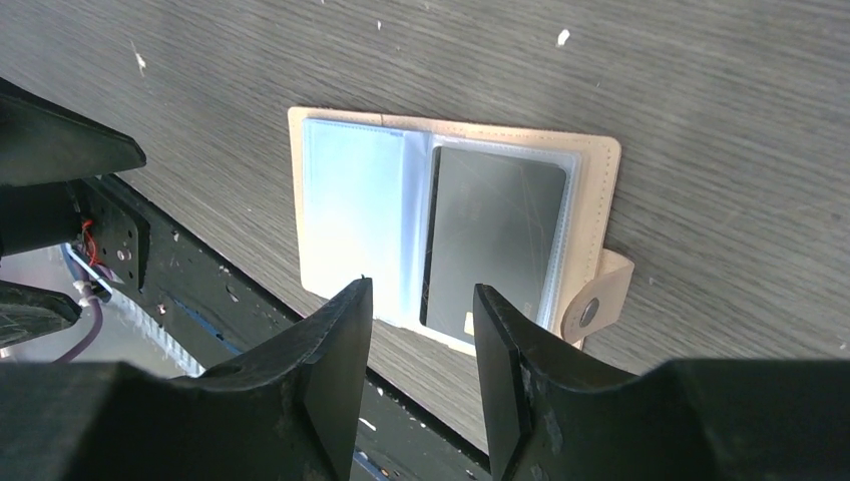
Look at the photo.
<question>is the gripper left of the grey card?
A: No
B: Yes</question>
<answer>B</answer>
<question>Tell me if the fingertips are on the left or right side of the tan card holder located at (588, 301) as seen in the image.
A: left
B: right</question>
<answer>A</answer>
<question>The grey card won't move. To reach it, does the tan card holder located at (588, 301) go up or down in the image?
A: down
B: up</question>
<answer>B</answer>
